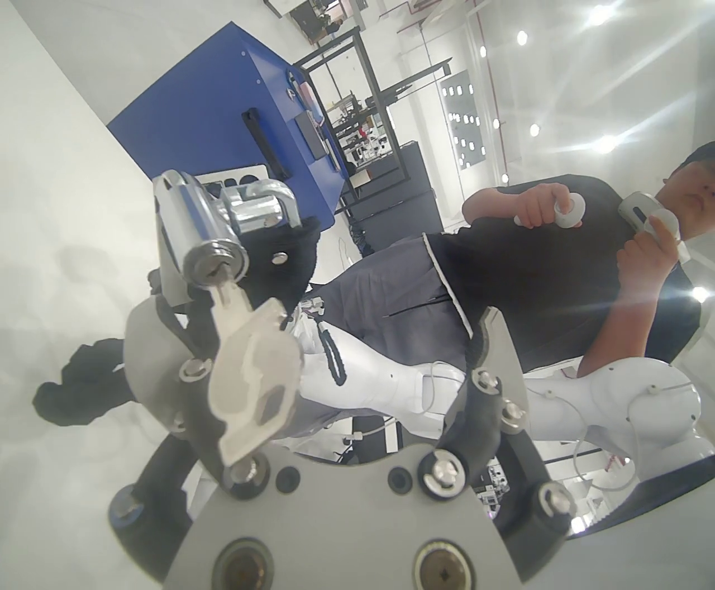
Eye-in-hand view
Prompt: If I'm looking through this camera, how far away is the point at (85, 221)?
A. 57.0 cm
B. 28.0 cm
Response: B. 28.0 cm

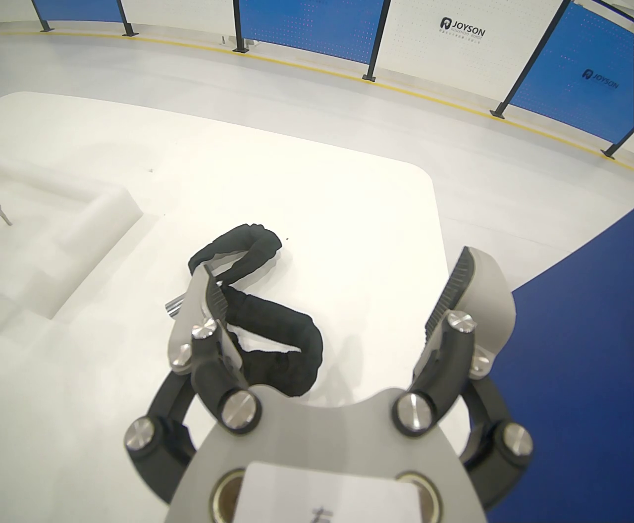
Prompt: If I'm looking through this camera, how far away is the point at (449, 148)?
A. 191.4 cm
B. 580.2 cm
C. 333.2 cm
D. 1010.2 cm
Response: A. 191.4 cm

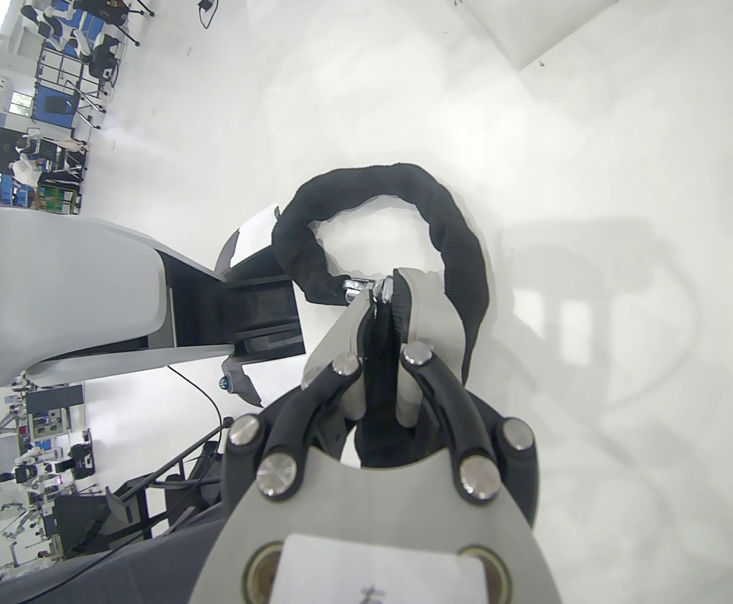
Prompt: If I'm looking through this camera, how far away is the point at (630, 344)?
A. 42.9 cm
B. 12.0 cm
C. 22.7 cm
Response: B. 12.0 cm

